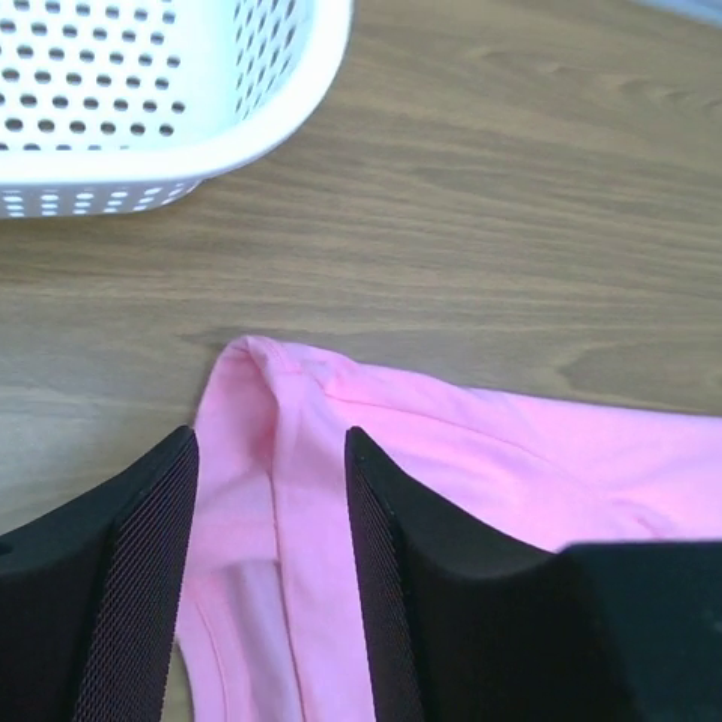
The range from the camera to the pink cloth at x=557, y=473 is 27.9 cm.
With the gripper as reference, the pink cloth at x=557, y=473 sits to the right.
